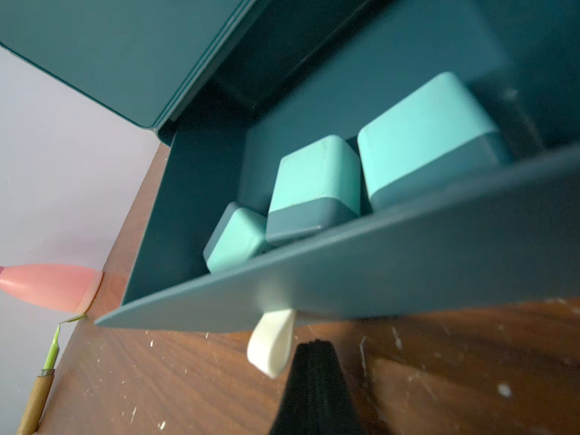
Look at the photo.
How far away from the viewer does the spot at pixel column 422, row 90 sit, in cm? Approx. 8.0 cm.
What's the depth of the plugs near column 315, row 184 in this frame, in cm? Approx. 10.4 cm.
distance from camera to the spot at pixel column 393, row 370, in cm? Approx. 8.5 cm.
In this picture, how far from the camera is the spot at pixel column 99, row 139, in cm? Approx. 64.9 cm.
